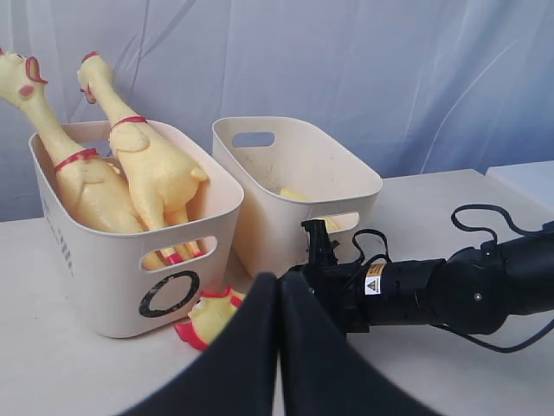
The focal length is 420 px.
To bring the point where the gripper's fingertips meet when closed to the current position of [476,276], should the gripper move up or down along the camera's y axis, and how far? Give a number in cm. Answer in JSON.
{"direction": "down", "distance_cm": 3.5}

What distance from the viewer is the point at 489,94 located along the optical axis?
1074 mm

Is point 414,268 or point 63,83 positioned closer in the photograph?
point 414,268

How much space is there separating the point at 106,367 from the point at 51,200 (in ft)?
0.57

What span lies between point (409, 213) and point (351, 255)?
0.885 ft

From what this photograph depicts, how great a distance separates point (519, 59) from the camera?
104.8cm

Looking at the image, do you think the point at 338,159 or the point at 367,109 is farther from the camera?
the point at 367,109

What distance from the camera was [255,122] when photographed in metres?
0.67

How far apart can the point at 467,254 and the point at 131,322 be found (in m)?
0.32

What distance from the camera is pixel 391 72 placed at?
90.8cm

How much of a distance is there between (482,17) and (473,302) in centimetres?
81.4

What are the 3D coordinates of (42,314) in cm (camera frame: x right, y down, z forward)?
(-24.6, 13.2, 45.4)

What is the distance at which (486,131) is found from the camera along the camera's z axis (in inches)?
45.14

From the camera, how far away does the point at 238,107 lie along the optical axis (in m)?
0.80

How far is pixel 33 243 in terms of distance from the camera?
1.783 ft

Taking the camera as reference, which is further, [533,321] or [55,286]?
[533,321]

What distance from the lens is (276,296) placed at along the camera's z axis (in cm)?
9.9

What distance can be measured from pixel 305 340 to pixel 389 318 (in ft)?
1.04

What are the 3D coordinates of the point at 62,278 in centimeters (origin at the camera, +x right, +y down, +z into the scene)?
(-24.2, 10.2, 48.9)

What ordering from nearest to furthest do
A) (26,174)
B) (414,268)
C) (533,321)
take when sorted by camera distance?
(414,268) < (533,321) < (26,174)

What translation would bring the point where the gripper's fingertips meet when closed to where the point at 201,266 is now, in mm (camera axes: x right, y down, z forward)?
(-80, 49, 325)

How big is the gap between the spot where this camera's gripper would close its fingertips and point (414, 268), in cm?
27.9

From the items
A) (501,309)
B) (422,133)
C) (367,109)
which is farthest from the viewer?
(422,133)

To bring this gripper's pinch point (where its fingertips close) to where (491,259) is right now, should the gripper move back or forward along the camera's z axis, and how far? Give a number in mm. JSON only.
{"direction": "forward", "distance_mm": 216}

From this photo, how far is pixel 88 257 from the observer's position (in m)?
0.39

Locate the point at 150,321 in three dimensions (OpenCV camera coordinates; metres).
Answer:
(-0.131, 0.138, 0.445)

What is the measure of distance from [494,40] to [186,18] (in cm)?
71.3
